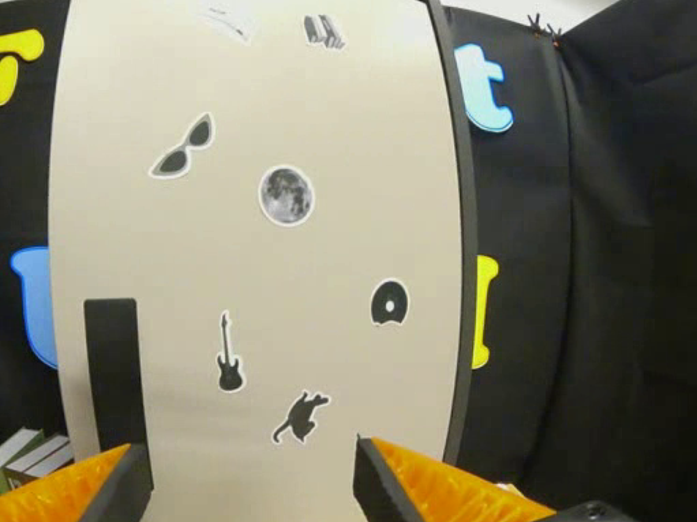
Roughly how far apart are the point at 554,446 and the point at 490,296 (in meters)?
0.493

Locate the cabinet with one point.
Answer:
(446, 202)

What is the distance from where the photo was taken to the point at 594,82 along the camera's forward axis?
0.918 m

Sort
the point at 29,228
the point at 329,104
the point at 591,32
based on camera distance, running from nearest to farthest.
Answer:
the point at 329,104 < the point at 29,228 < the point at 591,32

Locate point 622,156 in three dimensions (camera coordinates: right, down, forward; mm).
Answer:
(659, -270, 879)

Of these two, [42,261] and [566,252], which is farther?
[566,252]

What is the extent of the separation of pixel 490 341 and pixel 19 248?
0.970 metres

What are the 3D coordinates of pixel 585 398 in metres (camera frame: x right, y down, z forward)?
(0.588, 0.365, 0.919)

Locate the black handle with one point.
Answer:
(113,365)

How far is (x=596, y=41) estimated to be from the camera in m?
0.867

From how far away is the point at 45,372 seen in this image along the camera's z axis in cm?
64.8

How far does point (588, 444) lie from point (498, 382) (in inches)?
12.63

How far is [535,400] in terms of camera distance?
3.217 ft

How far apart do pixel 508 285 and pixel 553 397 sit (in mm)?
362

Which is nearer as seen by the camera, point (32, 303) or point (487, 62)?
point (32, 303)

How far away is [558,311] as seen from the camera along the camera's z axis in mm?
987

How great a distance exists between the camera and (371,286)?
320mm

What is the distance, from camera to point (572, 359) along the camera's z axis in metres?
0.968

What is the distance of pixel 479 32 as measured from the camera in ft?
3.107
